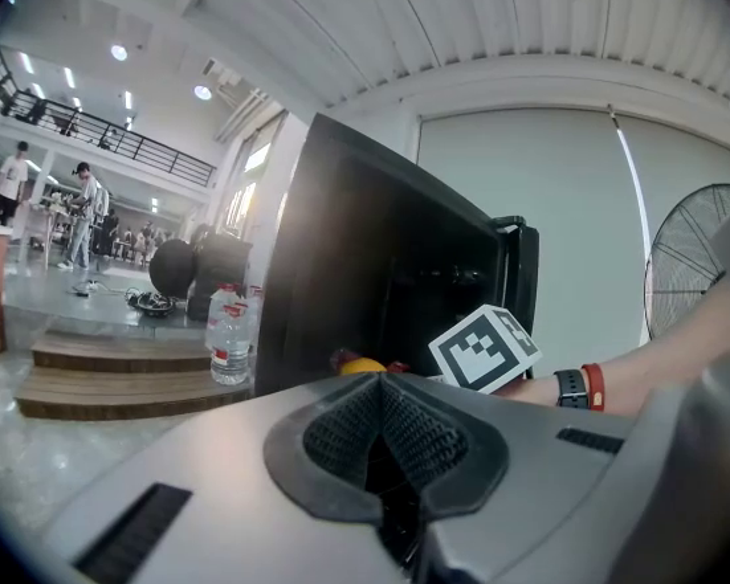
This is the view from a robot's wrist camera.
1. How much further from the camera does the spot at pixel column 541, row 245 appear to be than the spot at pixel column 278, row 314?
approximately 0.92 m
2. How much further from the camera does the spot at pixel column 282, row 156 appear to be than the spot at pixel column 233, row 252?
approximately 0.61 m
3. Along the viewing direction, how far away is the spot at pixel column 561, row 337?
approximately 1.00 m
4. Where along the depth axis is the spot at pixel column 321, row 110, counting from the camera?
approximately 1.95 m
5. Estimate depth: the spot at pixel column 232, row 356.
approximately 1.26 m
